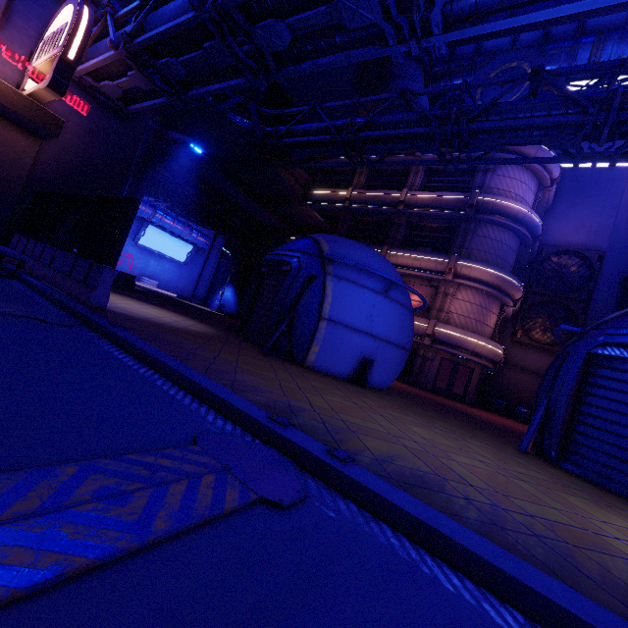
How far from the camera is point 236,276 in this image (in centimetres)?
3198

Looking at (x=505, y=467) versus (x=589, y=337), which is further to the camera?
(x=589, y=337)

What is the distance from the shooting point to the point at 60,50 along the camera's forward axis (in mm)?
10359

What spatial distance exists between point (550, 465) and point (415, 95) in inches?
589

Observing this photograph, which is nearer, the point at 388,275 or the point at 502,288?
the point at 388,275

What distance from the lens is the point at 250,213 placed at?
92.1 ft

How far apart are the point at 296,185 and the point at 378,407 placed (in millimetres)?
25179

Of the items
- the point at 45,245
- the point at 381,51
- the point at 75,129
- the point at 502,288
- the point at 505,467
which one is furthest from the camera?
the point at 502,288

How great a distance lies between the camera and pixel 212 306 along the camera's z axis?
31266mm

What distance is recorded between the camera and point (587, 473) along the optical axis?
7.38 m

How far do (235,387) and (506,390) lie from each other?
27489mm

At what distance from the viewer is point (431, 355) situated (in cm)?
2122

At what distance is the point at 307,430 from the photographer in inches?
149

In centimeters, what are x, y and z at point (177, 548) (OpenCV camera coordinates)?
(-68, 116, 156)

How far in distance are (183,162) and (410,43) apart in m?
18.9

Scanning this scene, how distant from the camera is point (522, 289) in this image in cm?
2217

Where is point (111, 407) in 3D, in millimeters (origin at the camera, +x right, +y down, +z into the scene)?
(-1828, 845, 2832)

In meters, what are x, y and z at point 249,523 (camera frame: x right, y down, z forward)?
(-0.40, 1.29, 1.93)

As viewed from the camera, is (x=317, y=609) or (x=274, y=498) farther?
(x=274, y=498)

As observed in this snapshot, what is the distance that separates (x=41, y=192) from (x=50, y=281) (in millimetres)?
5273

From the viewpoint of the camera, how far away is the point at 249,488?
2258 mm

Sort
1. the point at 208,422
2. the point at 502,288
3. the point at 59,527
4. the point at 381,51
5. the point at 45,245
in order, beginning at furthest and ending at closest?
the point at 502,288 → the point at 45,245 → the point at 381,51 → the point at 208,422 → the point at 59,527

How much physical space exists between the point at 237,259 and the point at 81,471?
3200 cm
